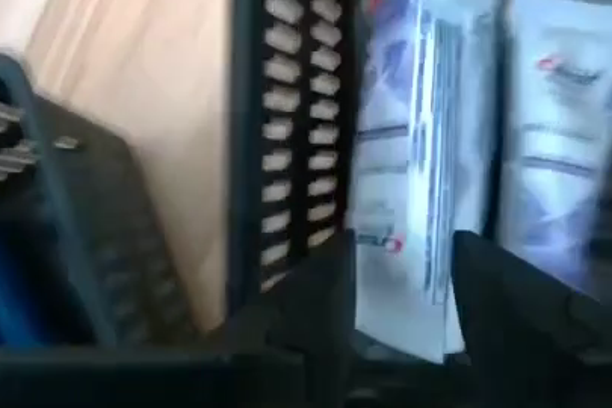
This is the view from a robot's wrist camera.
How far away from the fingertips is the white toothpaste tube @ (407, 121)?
Estimated at 1.3 in.
